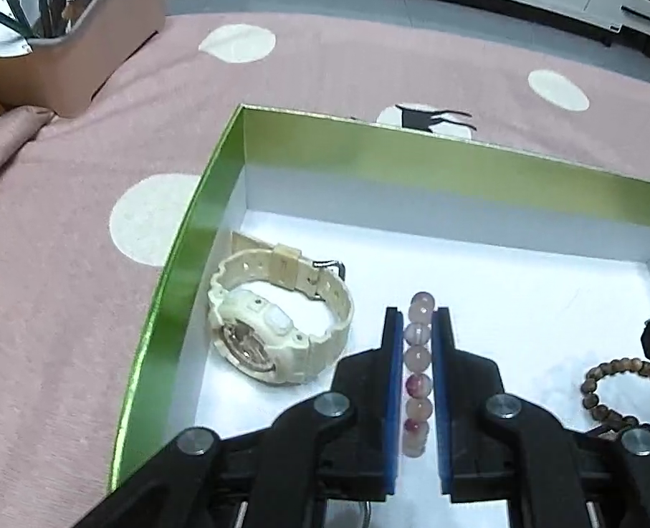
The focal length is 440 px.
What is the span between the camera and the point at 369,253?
9.37 inches

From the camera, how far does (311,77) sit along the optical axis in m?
0.336

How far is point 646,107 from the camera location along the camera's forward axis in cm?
39.4

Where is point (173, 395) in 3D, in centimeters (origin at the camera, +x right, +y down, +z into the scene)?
(-5.7, 4.8, 15.0)

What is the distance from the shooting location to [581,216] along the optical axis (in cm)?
21.8

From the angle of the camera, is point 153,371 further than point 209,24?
No

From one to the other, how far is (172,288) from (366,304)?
0.106m

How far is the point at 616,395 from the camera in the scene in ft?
0.633

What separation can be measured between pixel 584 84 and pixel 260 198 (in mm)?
392

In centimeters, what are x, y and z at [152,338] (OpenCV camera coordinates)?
(-5.4, 2.4, 12.8)

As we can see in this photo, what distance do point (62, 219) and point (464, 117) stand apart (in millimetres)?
302

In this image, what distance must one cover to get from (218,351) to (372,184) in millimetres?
111

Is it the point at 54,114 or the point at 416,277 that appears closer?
the point at 416,277

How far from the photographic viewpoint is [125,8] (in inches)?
11.53

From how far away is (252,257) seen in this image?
0.683ft

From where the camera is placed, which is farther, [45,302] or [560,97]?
[560,97]

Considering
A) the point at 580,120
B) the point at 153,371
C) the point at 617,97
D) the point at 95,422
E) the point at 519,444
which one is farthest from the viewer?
the point at 617,97

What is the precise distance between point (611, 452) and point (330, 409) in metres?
0.051

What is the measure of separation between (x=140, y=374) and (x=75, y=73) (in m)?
0.255

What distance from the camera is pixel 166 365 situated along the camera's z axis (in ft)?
0.466

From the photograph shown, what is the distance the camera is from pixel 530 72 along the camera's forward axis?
392 millimetres

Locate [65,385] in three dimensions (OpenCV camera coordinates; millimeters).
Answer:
(-127, 61, 181)

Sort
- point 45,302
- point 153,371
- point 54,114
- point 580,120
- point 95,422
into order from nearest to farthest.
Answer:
point 153,371 < point 95,422 < point 45,302 < point 54,114 < point 580,120
